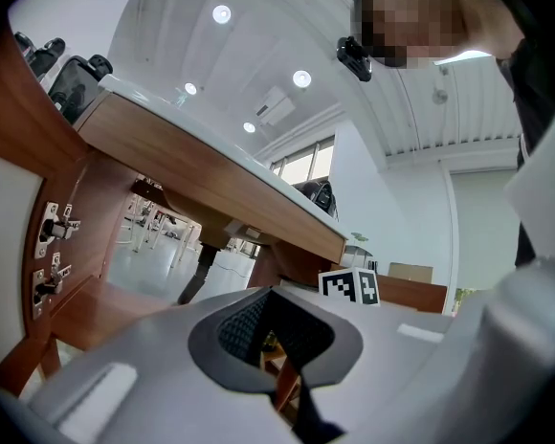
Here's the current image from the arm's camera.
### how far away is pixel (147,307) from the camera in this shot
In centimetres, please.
23.3 centimetres or so.

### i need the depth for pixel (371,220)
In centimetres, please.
222.4 centimetres or so.

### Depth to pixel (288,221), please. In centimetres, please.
Roughly 25.2 centimetres.

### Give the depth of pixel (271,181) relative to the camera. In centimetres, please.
The depth is 22.5 centimetres.

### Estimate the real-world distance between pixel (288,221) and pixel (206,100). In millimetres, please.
The distance is about 7515 millimetres.

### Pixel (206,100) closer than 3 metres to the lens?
Nope

